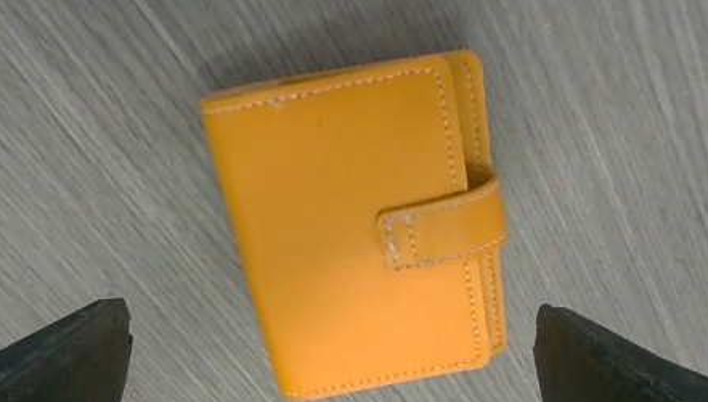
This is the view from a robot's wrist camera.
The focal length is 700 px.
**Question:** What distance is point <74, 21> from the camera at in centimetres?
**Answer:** About 19.7cm.

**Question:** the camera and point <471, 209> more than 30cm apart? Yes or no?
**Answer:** No.

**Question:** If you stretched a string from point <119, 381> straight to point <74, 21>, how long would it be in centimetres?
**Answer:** About 10.7cm.

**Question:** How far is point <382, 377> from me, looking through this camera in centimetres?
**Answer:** About 22.7cm.

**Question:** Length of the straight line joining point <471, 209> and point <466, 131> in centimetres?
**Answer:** About 2.3cm.

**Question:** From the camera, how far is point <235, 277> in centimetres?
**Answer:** About 22.9cm.

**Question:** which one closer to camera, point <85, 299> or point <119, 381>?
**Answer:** Point <119, 381>.

